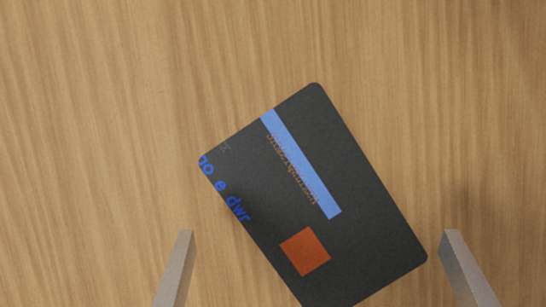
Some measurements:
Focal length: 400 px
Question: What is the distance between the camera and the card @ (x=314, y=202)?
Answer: Roughly 15.5cm.

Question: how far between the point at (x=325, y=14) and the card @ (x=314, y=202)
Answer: Roughly 6.9cm.

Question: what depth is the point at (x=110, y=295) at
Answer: Roughly 16.0cm.

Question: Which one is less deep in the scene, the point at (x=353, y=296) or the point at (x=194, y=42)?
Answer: The point at (x=194, y=42).

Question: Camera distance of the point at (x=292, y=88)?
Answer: Roughly 14.6cm.

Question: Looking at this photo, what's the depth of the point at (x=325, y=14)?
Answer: Roughly 14.1cm.

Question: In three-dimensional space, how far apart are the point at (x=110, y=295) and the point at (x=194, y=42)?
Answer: Roughly 10.4cm.

